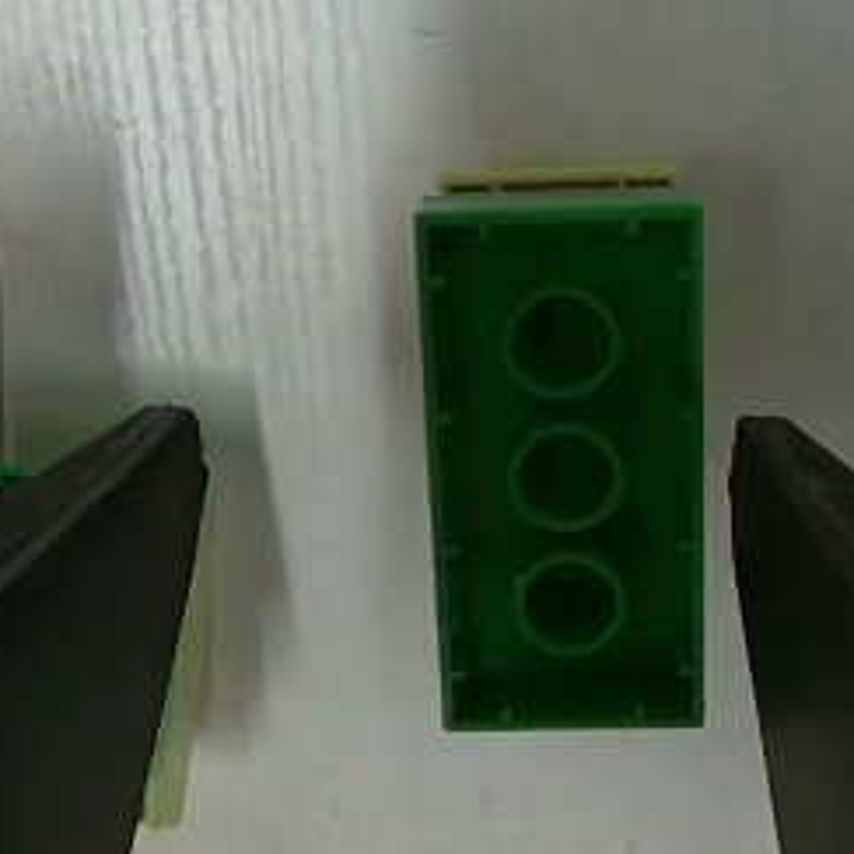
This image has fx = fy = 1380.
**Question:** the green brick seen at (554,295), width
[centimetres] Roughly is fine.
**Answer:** 3 cm

